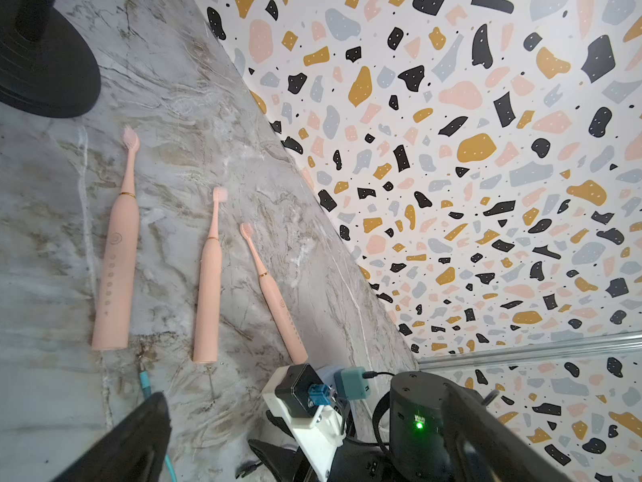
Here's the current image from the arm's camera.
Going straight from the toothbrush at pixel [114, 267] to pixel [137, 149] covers 5.1 inches.
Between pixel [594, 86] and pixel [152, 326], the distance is 28.6 inches.
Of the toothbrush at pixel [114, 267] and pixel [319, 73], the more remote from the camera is pixel [319, 73].
